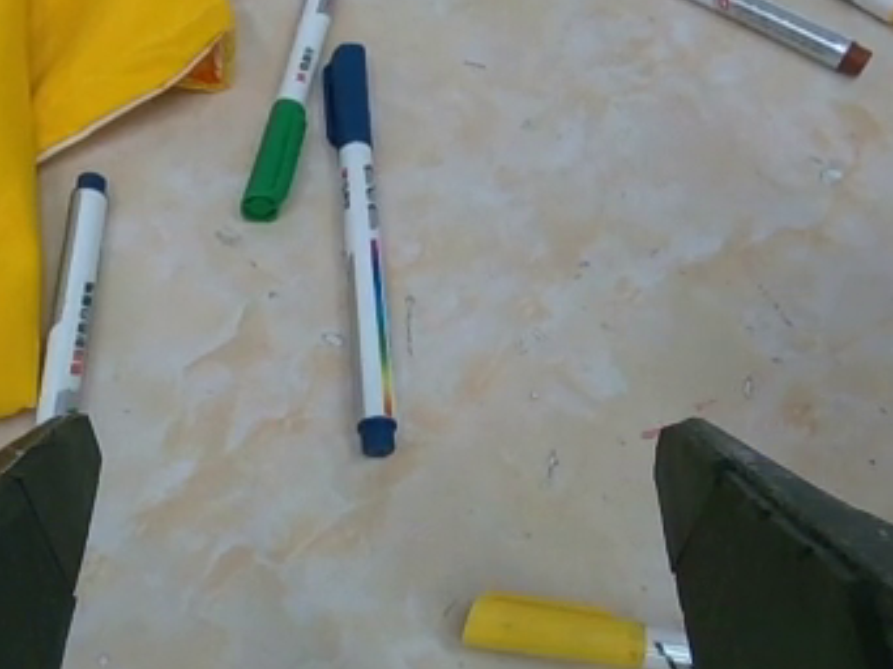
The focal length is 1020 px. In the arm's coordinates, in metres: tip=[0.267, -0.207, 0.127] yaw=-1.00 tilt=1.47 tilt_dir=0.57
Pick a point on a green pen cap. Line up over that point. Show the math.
Green pen cap: pixel (288, 124)
Spot straight below the gripper: (379, 663)
Gap right in the image ≈ -0.030 m
Gap up in the image ≈ 0.157 m
Image right, in the arm's axes = (cos(yaw), sin(yaw)) = (cos(-1.00), sin(-1.00)) = (0.540, -0.841)
Image up, in the arm's axes = (-sin(yaw), cos(yaw)) = (0.841, 0.540)
Move = gap right · image right + gap up · image up = -0.030 · (0.540, -0.841) + 0.157 · (0.841, 0.540) = (0.116, 0.110) m
New position = tip + move = (0.267, -0.207) + (0.116, 0.110) = (0.383, -0.097) m
Length of the move = √(0.116² + 0.110²) = 0.160 m
Already lined up (within 0.02 m)? 0.160 ≥ 0.02, so no
